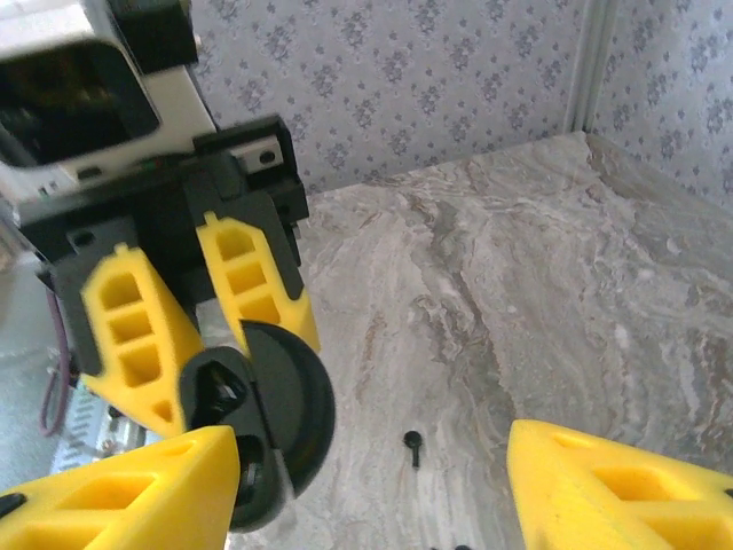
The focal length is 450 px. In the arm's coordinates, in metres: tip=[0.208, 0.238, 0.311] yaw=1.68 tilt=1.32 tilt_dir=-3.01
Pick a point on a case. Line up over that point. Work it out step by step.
Case: at (246, 424)
Going straight down, the gripper lands: below the picture
Gap right in the picture ≈ -0.033 m
Gap up in the picture ≈ 0.014 m
Picture right, in the arm's axes = (cos(yaw), sin(yaw)) = (cos(1.68), sin(1.68)) = (-0.109, 0.994)
Picture up, in the arm's axes = (-sin(yaw), cos(yaw)) = (-0.994, -0.109)
Move = gap right × picture right + gap up × picture up = -0.033 × (-0.109, 0.994) + 0.014 × (-0.994, -0.109) = (-0.010, -0.034) m
Target = tip + move = (0.208, 0.238) + (-0.010, -0.034) = (0.198, 0.204) m
Distance to move = √((-0.010)² + (-0.034)²) = 0.035 m
Lined up to begin with (within 0.02 m)? 0.035 ≥ 0.02, so no
